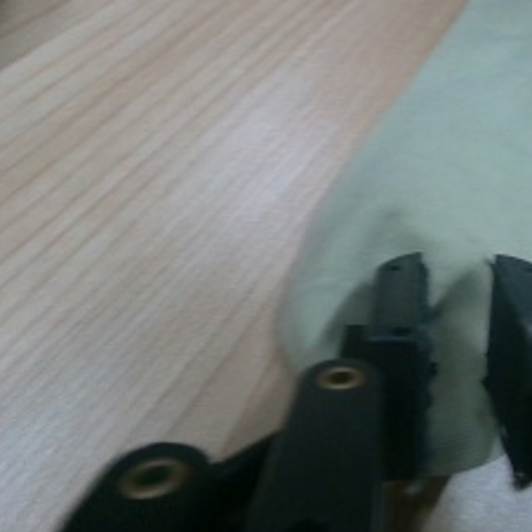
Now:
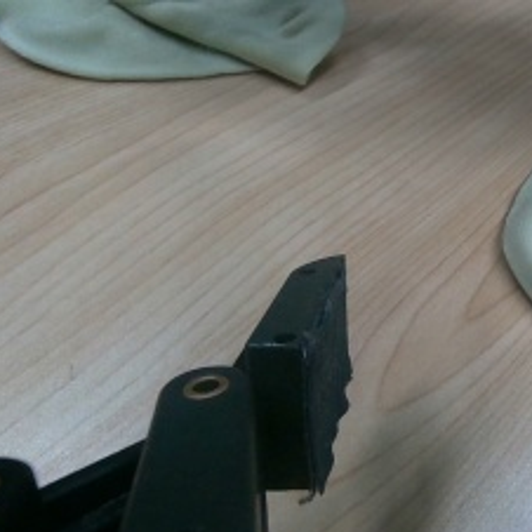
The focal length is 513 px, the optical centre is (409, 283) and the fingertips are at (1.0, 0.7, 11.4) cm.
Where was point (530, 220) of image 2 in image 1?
[315, 285]
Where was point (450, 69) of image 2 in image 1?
[212, 5]
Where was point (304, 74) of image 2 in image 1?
out of view
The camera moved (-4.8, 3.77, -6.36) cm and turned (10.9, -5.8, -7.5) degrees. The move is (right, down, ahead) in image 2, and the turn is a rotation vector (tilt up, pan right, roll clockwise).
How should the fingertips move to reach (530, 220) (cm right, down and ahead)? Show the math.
Match in image 1: (315, 285)
Lens distortion: small
Without the rotation = (315, 285) rotated by (-10.9, 5.8, 7.5) degrees = (361, 374)
Parallax in x = 361 - 530 = -169 px
Pixels from centre = 361 - 409 = -48 px
Depth = (focal length · move right - pixels from centre · move ahead) / parallax = (513 · (-4.8) - (-48) · (-6.36)) / (-169) = (-2462.4 - 305.28) / (-169) = -2767.68 / (-169) = 16.4 cm
Right of the camera = (x - centre x) · depth / focal length = (530 - 409) · 16.4 / 513 = 3.9 cm
Down from the camera = (y - centre y) · depth / focal length = (220 - 283) · 16.4 / 513 = -2.0 cm
Offset = (right, down, depth) - fingertips = (3.9, -2.0, 16.4) - (1.0, 0.7, 11.4) = (2.9, -2.7, 5.0) cm
If I closed now, would that point be between the fingertips? no
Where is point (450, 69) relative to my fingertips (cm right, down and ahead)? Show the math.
Match in image 1: (212, 5)
Lens distortion: small
Without the rotation = (212, 5) rotated by (-10.9, 5.8, 7.5) degrees = (310, 109)
Parallax in x = 310 - 450 = -140 px
Pixels from centre = 310 - 409 = -99 px
Depth = (focal length · move right - pixels from centre · move ahead) / parallax = (513 · (-4.8) - (-99) · (-6.36)) / (-140) = (-2462.4 - 629.64) / (-140) = -3092.04 / (-140) = 22.1 cm
Right of the camera = (x - centre x) · depth / focal length = (450 - 409) · 22.1 / 513 = 1.8 cm
Down from the camera = (y - centre y) · depth / focal length = (69 - 283) · 22.1 / 513 = -9.2 cm
Offset = (right, down, depth) - fingertips = (1.8, -9.2, 22.1) - (1.0, 0.7, 11.4) = (0.8, -9.9, 10.7) cm
If I closed now, would that point be between the fingertips? no
